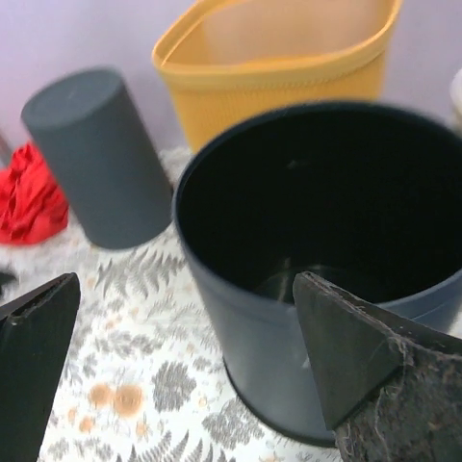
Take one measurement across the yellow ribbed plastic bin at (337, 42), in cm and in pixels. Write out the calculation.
Physical span ≈ 21.8 cm
Edge pixels: (167, 84), (397, 17)
Apparent span = √((397 - 167)² + (84 - 17)²) = 240 px
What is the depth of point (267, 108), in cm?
37.0
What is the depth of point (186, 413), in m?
0.443
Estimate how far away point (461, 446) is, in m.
0.063
